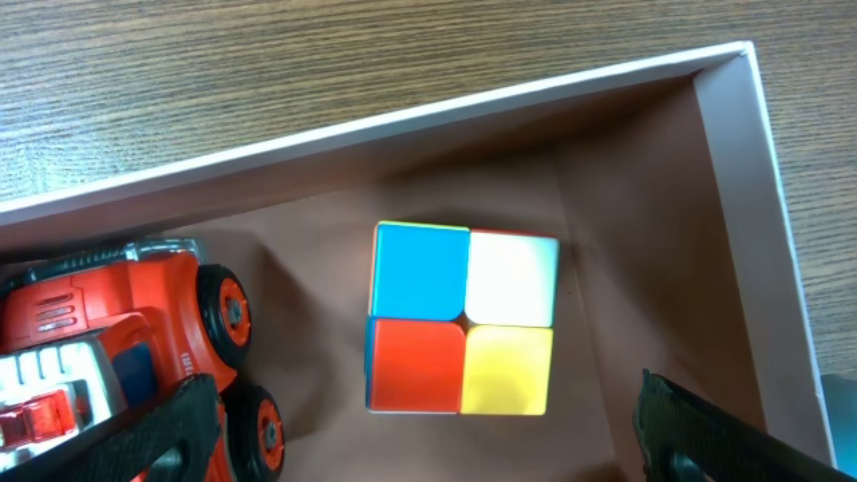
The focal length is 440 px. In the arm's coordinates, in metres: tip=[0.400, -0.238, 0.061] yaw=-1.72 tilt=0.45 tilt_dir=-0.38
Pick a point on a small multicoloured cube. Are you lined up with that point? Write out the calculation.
Small multicoloured cube: at (459, 323)
Where the gripper would land: (416, 367)
Offset right in the picture ≈ 0.011 m
Offset up in the picture ≈ 0.012 m
Picture right, in the arm's axes = (cos(yaw), sin(yaw)) = (cos(-1.72), sin(-1.72)) = (-0.149, -0.989)
Picture up, in the arm's axes = (-sin(yaw), cos(yaw)) = (0.989, -0.149)
Move = offset right × picture right + offset up × picture up = 0.011 × (-0.149, -0.989) + 0.012 × (0.989, -0.149) = (0.010, -0.013) m
New position = tip + move = (0.400, -0.238) + (0.010, -0.013) = (0.410, -0.251) m
Distance to move = √(0.010² + (-0.013)²) = 0.016 m
Lined up (within 0.02 m)? 0.016 < 0.02, so yes
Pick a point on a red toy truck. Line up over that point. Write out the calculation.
Red toy truck: at (126, 316)
Where the gripper would land: (416, 367)
Offset right in the picture ≈ -0.074 m
Offset up in the picture ≈ 0.014 m
Picture right, in the arm's axes = (cos(yaw), sin(yaw)) = (cos(-1.72), sin(-1.72)) = (-0.149, -0.989)
Picture up, in the arm's axes = (-sin(yaw), cos(yaw)) = (0.989, -0.149)
Move = offset right × picture right + offset up × picture up = -0.074 × (-0.149, -0.989) + 0.014 × (0.989, -0.149) = (0.025, 0.071) m
New position = tip + move = (0.400, -0.238) + (0.025, 0.071) = (0.425, -0.167) m
Distance to move = √(0.025² + 0.071²) = 0.075 m
Lined up already (within 0.02 m)? 0.075 ≥ 0.02, so no
